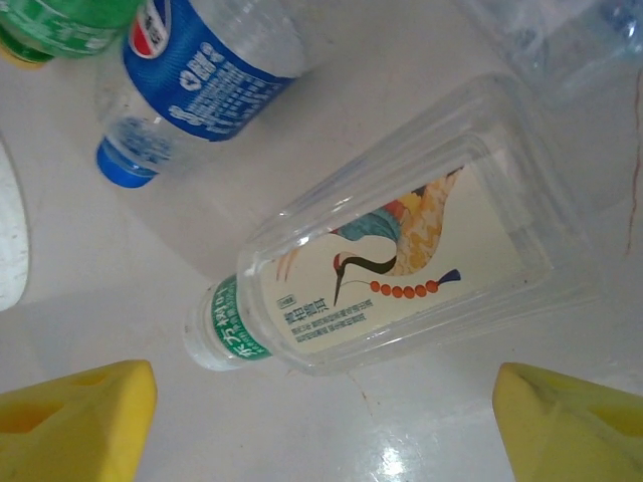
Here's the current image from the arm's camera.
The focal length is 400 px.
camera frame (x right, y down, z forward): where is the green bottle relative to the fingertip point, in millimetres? (-135, -135, 95)
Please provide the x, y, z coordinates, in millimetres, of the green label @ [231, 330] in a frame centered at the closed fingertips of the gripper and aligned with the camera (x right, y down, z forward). (-36, 2, 61)
